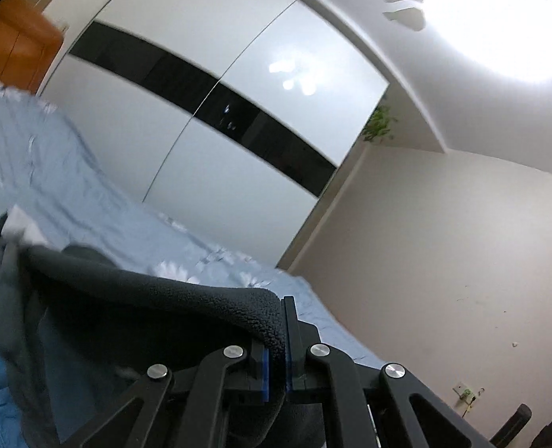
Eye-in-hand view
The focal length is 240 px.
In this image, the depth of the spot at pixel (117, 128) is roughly 1.09 metres.
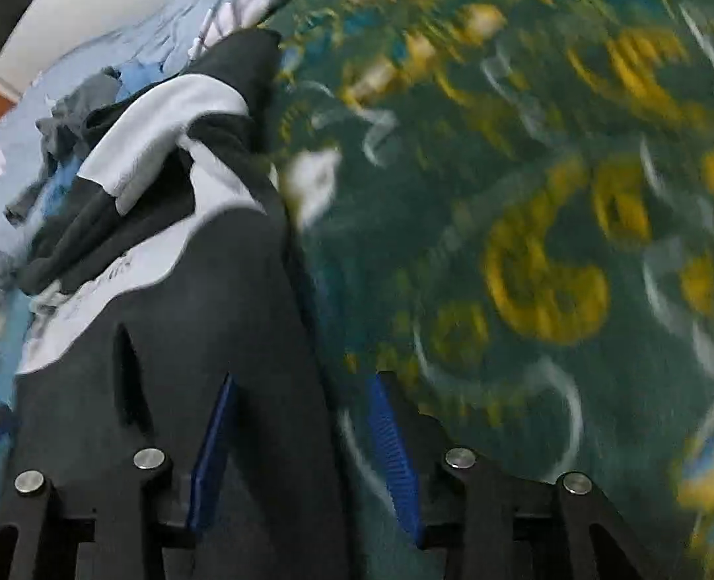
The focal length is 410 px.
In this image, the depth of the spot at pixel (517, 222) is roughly 0.12 metres.
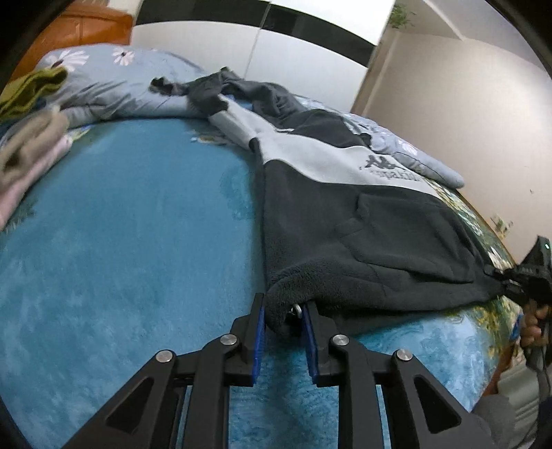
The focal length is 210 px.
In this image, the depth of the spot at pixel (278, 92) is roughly 0.46 metres.
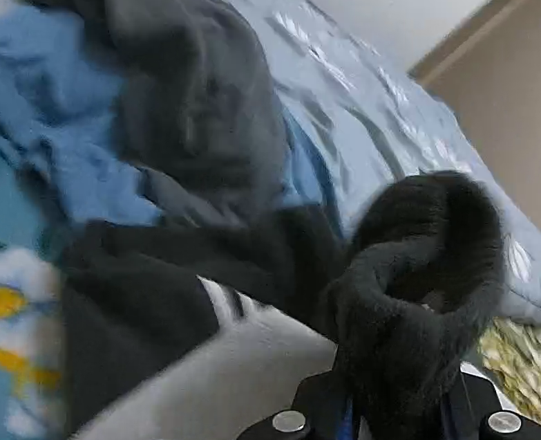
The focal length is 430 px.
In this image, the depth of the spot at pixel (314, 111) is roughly 0.48 metres.
